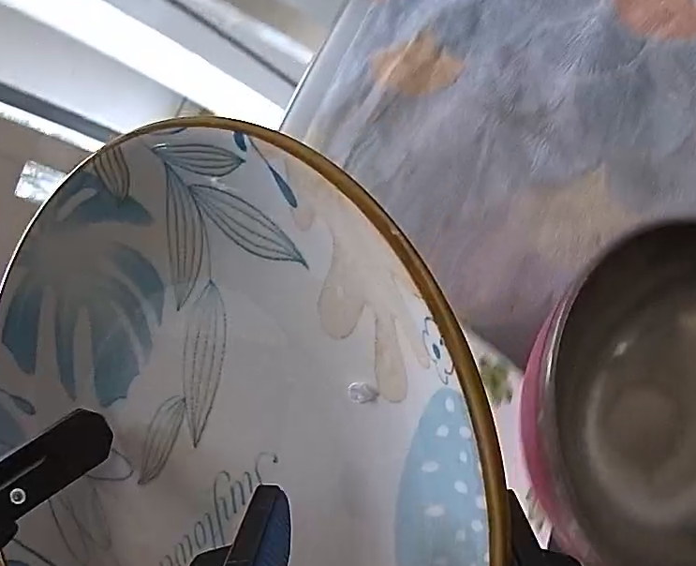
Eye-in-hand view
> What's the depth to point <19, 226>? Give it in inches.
Approx. 14.7 in
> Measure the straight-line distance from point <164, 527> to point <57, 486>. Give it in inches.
Approx. 1.4 in
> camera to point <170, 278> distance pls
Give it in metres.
Approx. 0.176 m
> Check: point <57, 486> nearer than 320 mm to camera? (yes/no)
Yes
